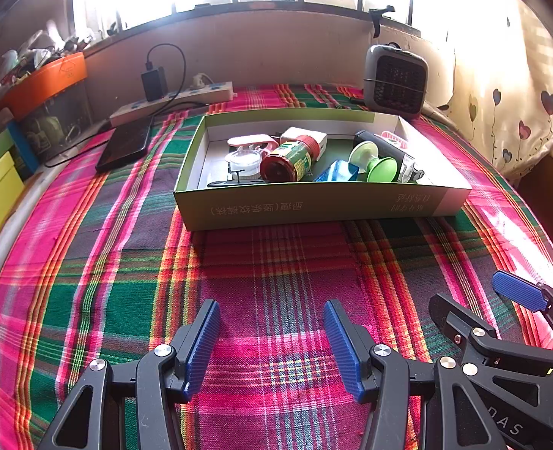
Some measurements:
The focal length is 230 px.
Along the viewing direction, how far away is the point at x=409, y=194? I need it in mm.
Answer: Its depth is about 150 mm.
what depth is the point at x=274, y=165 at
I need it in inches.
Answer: It's 6.7 in away.
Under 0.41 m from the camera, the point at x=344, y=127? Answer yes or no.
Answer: yes
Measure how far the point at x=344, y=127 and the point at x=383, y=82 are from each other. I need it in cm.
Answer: About 17.0 cm, straight-line.
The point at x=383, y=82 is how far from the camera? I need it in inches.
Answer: Its depth is about 12.3 in.
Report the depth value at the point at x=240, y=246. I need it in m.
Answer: Its depth is about 0.152 m.
